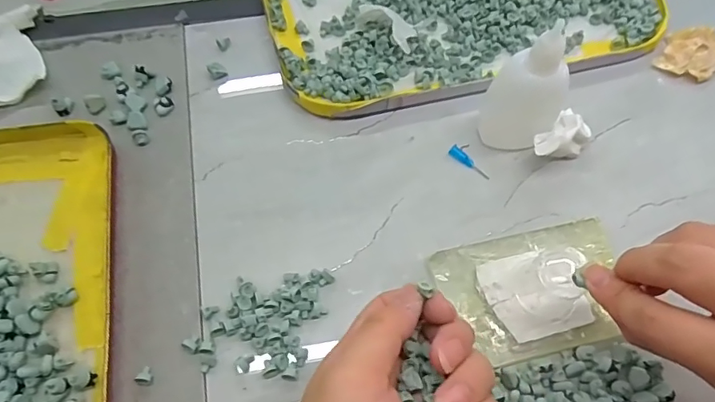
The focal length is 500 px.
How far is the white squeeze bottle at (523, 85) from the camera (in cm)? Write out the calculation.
Endpoints: (563, 20), (491, 148)
Real size ~ 8.4 cm
Apparent size = sqrt((563 - 491)**2 + (148 - 20)**2) = 147 px
Distance = focal length * real size / apparent size = 500 * 8.4 / 147 = 28.6 cm
